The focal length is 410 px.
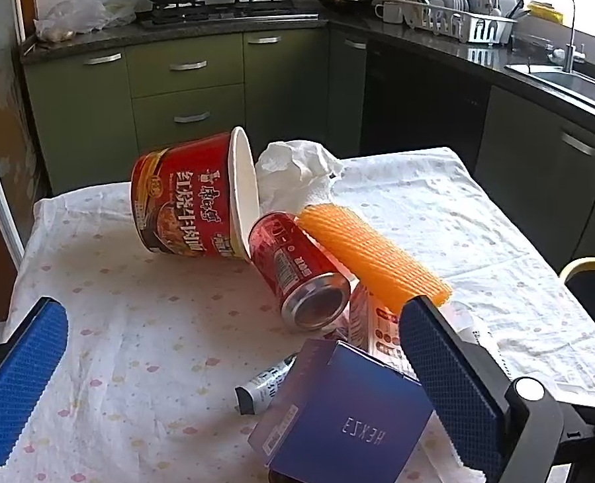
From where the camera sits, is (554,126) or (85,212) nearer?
(85,212)

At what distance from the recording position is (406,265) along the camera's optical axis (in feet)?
1.040

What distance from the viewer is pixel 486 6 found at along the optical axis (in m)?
1.296

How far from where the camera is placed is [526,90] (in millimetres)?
851

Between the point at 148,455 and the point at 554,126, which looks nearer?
the point at 148,455

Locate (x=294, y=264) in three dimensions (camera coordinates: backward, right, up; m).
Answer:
(-0.329, -0.002, -0.018)

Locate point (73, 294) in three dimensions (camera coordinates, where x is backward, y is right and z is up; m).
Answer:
(-0.361, -0.220, -0.058)

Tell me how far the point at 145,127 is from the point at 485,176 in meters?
1.242

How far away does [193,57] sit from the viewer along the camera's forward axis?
1.402m

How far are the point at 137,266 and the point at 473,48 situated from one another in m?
1.271

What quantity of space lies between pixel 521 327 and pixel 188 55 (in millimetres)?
1448

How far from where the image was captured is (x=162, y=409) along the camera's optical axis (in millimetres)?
279

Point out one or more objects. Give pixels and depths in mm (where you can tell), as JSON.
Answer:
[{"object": "small dark tube", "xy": [265, 391]}, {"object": "blue box", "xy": [341, 424], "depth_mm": 197}]

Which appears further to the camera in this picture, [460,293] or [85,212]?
[85,212]

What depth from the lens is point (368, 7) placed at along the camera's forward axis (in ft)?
5.541

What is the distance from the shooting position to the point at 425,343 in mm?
106

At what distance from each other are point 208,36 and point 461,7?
3.360ft

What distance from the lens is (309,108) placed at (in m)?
1.732
